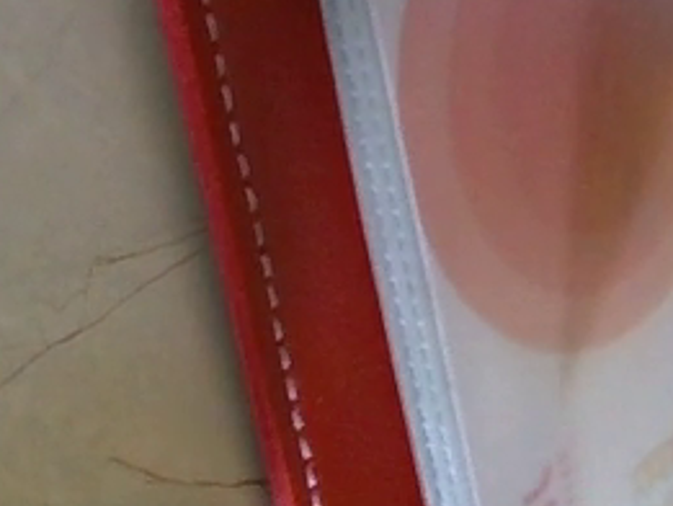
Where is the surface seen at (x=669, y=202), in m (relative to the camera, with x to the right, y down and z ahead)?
(0.037, -0.006, 0.110)

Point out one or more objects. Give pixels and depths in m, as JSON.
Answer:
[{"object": "pink-circled card", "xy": [542, 94], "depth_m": 0.098}]

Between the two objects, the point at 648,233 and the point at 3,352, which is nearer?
the point at 3,352

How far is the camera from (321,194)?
9.0cm

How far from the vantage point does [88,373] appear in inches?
3.41

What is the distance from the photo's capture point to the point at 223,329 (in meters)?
0.094

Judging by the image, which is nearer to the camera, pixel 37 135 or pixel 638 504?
pixel 37 135

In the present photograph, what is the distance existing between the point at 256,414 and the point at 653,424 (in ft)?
0.153

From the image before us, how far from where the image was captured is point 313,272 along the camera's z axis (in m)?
0.091

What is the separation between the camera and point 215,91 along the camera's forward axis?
0.085 metres

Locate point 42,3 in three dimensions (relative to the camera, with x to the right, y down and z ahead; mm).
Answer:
(-23, -20, 81)

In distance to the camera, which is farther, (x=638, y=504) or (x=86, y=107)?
(x=638, y=504)

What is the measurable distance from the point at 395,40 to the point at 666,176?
4.0 centimetres

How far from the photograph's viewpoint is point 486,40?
93mm

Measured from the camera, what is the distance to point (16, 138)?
0.266ft

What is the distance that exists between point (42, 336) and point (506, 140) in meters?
0.045

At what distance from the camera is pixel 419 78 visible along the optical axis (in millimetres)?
89
